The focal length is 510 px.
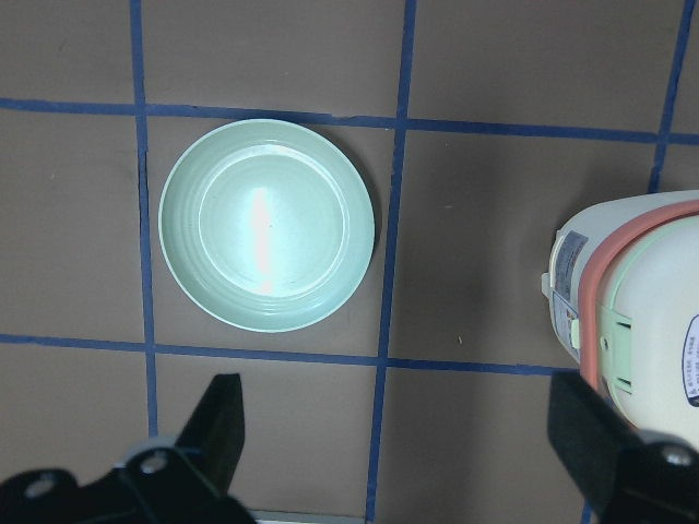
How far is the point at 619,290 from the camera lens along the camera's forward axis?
1.026 ft

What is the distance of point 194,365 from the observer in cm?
51.8

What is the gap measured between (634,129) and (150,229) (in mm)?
469

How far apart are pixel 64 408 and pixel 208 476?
20.20 inches

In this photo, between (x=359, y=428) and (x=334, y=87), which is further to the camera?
(x=359, y=428)

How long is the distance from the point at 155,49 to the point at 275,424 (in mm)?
385

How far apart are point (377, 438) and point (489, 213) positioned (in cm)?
25.7

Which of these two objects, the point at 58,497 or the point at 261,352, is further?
the point at 261,352

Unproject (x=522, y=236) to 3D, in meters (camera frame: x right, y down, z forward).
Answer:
(0.162, -0.024, 0.486)

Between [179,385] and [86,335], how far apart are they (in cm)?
10.7

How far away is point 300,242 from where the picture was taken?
0.490m

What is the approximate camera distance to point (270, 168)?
1.570ft

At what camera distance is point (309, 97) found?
0.470 m

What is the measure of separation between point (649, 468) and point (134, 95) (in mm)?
497

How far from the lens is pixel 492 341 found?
19.94 inches

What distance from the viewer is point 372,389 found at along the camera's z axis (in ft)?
1.701

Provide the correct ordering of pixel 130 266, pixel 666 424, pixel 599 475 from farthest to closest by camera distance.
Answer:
pixel 130 266
pixel 666 424
pixel 599 475

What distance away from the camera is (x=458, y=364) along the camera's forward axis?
1.678 ft

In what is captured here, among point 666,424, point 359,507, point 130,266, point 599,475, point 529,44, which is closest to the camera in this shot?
point 599,475

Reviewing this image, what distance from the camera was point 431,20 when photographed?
0.456 meters

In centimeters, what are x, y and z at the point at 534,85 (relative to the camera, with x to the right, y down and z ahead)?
(16.6, -16.1, 46.3)

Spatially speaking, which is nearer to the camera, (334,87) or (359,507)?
(334,87)

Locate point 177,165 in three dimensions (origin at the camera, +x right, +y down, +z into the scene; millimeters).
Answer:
(-164, -89, 468)
